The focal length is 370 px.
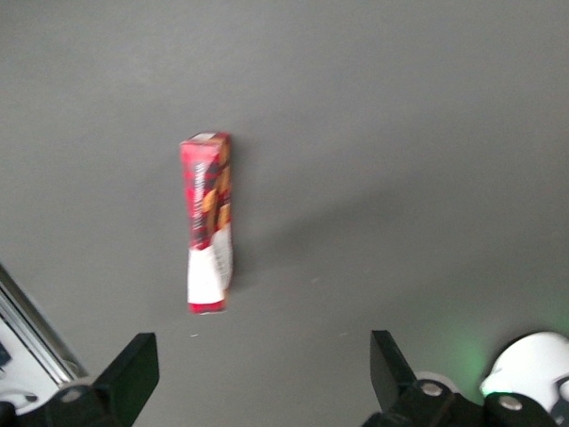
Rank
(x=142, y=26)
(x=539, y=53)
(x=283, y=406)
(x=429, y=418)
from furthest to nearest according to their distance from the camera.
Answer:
(x=283, y=406), (x=539, y=53), (x=142, y=26), (x=429, y=418)

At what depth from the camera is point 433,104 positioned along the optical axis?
501 mm

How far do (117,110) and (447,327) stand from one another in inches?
24.03

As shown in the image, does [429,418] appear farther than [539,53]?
No

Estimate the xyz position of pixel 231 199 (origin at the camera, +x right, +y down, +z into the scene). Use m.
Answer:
(-0.075, -0.020, 0.519)

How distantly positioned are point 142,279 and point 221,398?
255mm

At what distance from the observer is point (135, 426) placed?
62.7 cm

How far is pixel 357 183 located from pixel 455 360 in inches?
14.99

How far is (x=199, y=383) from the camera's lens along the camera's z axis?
61.1 cm

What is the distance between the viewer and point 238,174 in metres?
0.51

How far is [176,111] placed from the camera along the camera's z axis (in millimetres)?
479

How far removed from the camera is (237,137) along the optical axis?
494mm

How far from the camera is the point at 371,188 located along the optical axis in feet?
1.74

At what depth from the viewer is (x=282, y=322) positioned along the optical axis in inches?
23.14

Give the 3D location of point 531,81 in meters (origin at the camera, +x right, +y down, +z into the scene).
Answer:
(0.343, -0.183, 0.502)

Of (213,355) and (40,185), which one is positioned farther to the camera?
(213,355)

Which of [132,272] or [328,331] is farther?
[328,331]

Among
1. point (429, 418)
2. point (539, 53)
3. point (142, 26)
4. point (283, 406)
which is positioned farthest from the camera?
point (283, 406)

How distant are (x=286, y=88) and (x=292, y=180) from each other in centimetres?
12.4

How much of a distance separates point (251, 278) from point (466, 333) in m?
0.39

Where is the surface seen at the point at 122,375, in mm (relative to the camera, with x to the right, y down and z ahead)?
(-52, 52, 117)

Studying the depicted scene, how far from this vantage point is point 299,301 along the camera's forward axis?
57.8 centimetres

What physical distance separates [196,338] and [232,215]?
0.22 m
